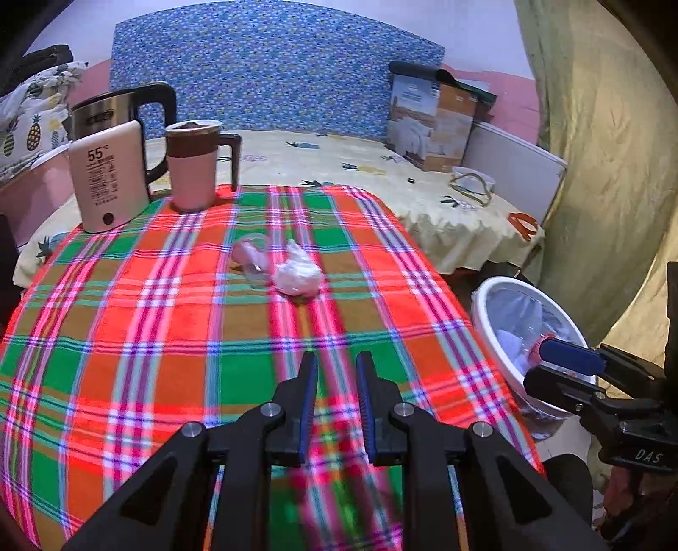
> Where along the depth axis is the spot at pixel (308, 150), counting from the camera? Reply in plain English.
The camera is 104.5cm from the spot at pixel (308, 150).
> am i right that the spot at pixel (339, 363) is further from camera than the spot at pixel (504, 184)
Nope.
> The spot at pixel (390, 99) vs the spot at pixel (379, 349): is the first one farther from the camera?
Yep.
